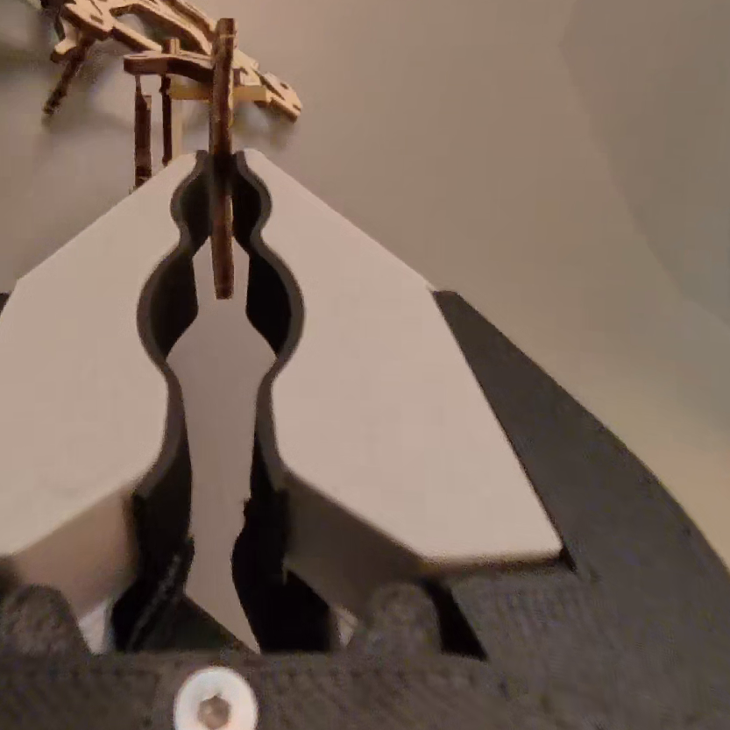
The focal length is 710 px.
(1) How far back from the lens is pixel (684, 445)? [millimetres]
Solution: approximately 261 mm
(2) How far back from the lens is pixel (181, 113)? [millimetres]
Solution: approximately 191 mm
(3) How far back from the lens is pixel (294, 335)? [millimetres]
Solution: approximately 91 mm
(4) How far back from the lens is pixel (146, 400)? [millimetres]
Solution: approximately 77 mm
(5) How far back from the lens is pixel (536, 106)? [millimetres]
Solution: approximately 263 mm
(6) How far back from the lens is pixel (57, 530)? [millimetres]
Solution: approximately 65 mm
